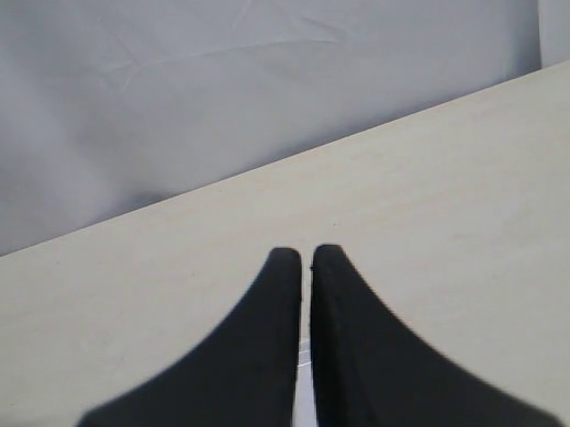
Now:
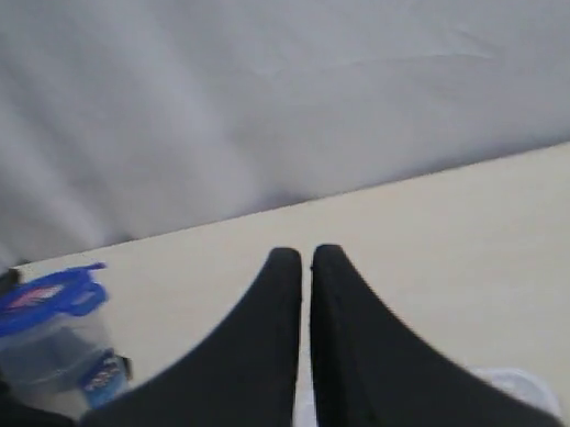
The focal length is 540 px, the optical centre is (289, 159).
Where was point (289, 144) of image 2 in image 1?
[141, 142]
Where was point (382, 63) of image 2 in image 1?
[227, 51]
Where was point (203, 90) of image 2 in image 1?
[38, 92]
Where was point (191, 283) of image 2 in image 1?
[44, 302]
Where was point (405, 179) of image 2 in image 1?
[264, 166]
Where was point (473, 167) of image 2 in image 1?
[325, 147]
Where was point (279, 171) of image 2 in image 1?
[135, 171]
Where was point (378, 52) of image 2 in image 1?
[221, 41]
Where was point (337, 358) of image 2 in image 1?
on the gripper
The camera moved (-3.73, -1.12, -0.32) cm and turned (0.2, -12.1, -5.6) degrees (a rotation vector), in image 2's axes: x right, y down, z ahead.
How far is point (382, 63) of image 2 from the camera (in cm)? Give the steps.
In image 1: (227, 51)
Lens distortion: small
With the camera's turn undone = (227, 51) rotated by (-0.2, 12.1, 5.6) degrees = (352, 53)
Parallax in x = 352 - 382 = -30 px
Pixels from centre = 352 - 289 = 63 px
Depth = (focal length * move right - pixels from centre * move ahead) / parallax = (540 * (-3.73) - 63 * (-0.32)) / (-30) = (-2014.2 - (-20.16)) / (-30) = -1994.04 / (-30) = 66.5 cm
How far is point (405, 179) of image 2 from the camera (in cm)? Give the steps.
In image 1: (264, 166)
Lens distortion: small
With the camera's turn undone = (264, 166) rotated by (-0.2, 12.1, 5.6) degrees = (378, 171)
Parallax in x = 378 - 405 = -27 px
Pixels from centre = 378 - 289 = 89 px
Depth = (focal length * move right - pixels from centre * move ahead) / parallax = (540 * (-3.73) - 89 * (-0.32)) / (-27) = (-2014.2 - (-28.48)) / (-27) = -1985.72 / (-27) = 73.5 cm
